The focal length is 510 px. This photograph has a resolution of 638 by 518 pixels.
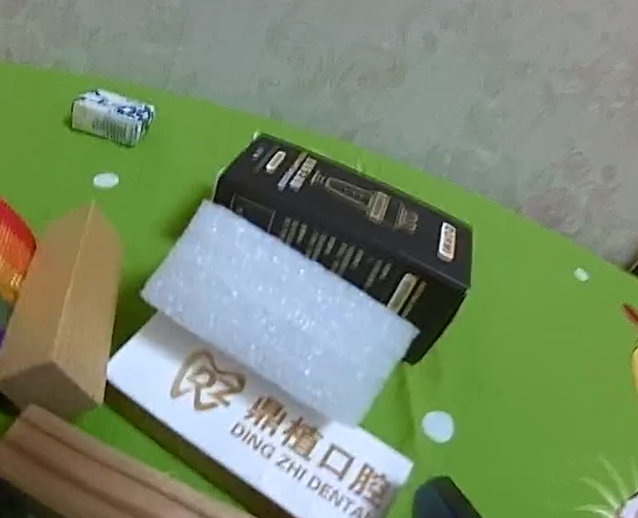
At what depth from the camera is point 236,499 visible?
11.4cm

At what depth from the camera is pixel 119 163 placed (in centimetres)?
20.0

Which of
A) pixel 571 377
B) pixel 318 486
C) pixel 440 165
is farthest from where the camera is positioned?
pixel 440 165

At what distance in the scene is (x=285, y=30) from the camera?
0.253m

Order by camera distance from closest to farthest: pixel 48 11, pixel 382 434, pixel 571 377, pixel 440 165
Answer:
pixel 382 434 → pixel 571 377 → pixel 48 11 → pixel 440 165

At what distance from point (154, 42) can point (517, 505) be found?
0.272 metres

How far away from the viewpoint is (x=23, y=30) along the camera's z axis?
0.787 feet

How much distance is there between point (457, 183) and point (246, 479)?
0.811ft

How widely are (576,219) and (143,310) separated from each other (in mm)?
293

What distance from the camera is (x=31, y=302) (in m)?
0.112

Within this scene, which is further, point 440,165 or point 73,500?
point 440,165

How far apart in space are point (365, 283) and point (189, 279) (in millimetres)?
61

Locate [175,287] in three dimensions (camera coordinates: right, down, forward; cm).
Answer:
(-3.2, 0.6, 11.2)

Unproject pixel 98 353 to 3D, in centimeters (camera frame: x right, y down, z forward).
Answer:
(-5.2, 2.2, 11.2)

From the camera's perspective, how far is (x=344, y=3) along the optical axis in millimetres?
244

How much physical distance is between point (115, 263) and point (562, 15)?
26.0cm

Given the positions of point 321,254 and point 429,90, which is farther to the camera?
point 429,90

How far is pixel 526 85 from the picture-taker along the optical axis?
267 millimetres

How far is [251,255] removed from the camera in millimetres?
113

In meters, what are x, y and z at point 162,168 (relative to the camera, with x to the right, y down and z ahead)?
(-0.064, -0.040, 0.207)

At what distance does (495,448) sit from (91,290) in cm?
13.8

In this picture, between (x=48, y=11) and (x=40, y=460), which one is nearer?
(x=40, y=460)

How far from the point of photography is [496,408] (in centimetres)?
17.4
